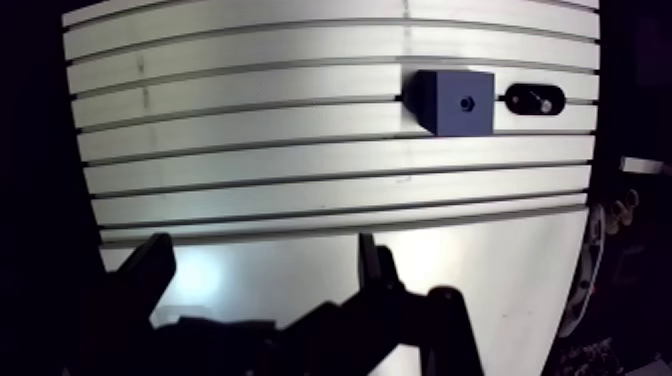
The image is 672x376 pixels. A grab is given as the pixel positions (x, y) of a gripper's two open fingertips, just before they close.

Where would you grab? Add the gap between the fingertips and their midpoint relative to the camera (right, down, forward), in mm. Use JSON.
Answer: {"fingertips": [[429, 135], [444, 64]], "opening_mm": 90, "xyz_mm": [127, -118, 440]}

